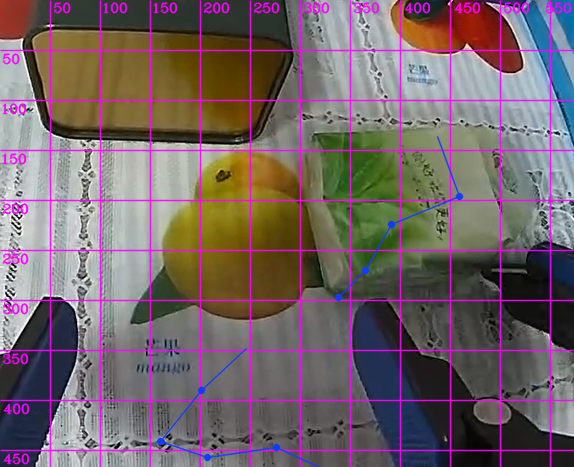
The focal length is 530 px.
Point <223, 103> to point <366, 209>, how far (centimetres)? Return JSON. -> {"value_cm": 5.9}
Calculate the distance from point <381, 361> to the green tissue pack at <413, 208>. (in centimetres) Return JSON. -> {"value_cm": 8.4}
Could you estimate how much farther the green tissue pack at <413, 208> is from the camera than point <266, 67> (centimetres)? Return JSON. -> {"value_cm": 2.4}
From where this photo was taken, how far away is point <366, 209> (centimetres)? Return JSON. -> {"value_cm": 17.5}
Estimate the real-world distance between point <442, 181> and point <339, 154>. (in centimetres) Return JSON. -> {"value_cm": 3.9}
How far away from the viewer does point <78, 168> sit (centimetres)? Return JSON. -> {"value_cm": 17.6}
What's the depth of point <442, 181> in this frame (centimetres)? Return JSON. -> {"value_cm": 18.4}
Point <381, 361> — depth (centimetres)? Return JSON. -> {"value_cm": 10.5}
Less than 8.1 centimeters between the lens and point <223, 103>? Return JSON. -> {"value": false}
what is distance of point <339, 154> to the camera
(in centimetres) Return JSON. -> {"value_cm": 18.0}
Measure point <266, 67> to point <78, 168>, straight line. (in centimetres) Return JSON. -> {"value_cm": 7.7}
